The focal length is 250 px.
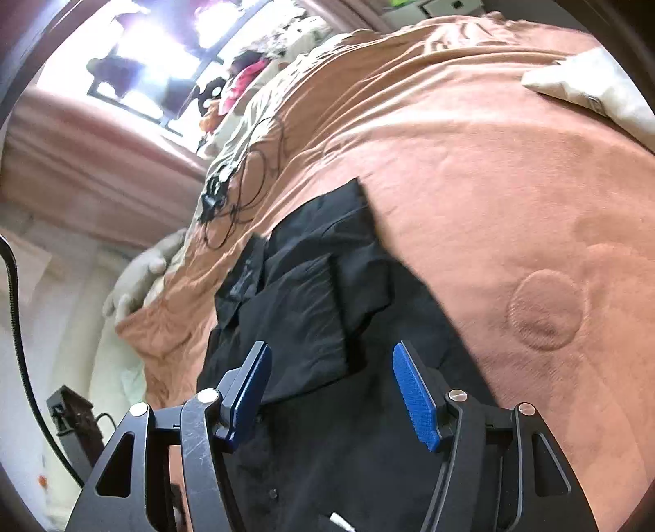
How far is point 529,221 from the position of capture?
0.137m

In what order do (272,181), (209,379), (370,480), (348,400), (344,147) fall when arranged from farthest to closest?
(272,181) → (209,379) → (344,147) → (348,400) → (370,480)

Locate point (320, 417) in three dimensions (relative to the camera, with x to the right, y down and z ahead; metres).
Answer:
(-0.009, 0.125, 0.208)

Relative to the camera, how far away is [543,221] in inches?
5.04

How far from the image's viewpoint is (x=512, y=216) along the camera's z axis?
0.149 meters

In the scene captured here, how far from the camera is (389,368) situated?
178 mm

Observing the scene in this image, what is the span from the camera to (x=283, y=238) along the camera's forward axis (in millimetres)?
399

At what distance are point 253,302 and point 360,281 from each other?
0.181 m

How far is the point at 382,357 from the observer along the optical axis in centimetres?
18.6

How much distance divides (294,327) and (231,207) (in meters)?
0.498

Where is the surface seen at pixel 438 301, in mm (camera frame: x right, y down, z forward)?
(81, 15, 178)

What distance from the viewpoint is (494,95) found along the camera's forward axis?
176 mm

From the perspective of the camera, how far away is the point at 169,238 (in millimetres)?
1146

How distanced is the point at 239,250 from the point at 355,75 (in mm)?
477

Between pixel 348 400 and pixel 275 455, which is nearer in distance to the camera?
pixel 348 400

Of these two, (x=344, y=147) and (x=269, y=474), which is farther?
(x=344, y=147)

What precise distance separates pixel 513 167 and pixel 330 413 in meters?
0.265

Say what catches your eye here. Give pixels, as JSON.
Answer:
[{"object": "pale cloth", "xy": [594, 90]}]
